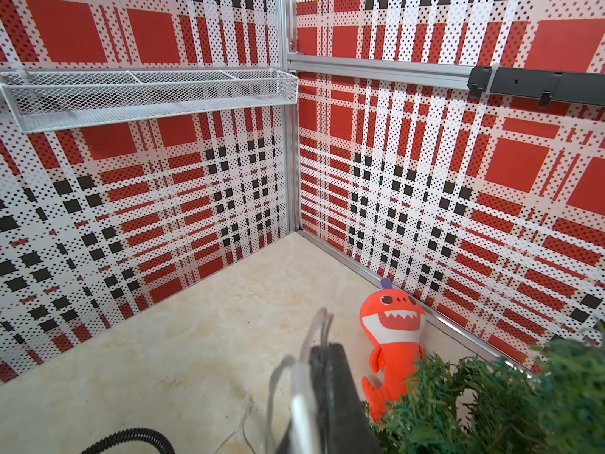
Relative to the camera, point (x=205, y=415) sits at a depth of 42.5 cm.
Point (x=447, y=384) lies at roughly 19.4 cm from the camera.
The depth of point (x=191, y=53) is 51.6 cm.
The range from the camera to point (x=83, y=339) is 59.4 cm.
